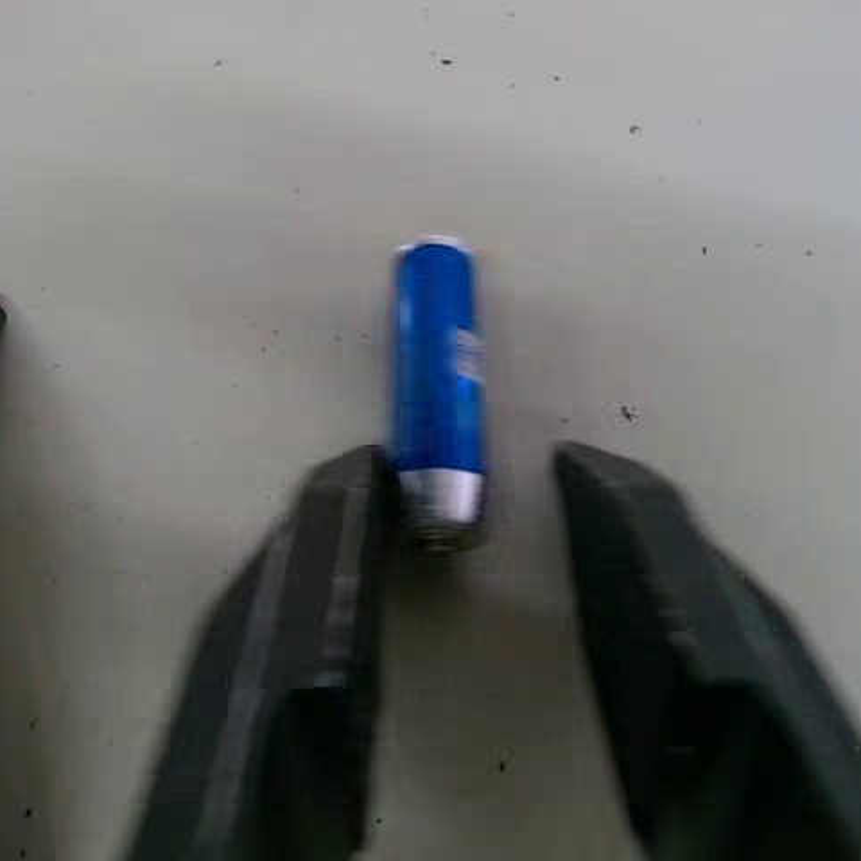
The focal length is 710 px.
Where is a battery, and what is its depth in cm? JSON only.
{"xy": [436, 386], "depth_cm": 10.0}
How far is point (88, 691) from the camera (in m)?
0.090
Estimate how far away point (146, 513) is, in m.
0.103
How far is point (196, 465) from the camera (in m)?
0.107
